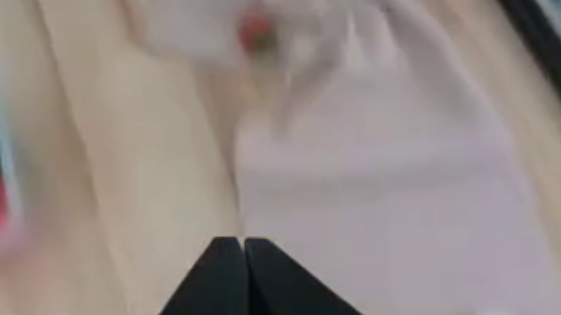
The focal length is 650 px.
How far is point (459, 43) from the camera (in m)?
0.557
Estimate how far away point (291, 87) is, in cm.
54.0
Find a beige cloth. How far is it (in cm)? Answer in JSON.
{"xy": [379, 177], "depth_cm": 51.1}
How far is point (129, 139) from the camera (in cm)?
56.1
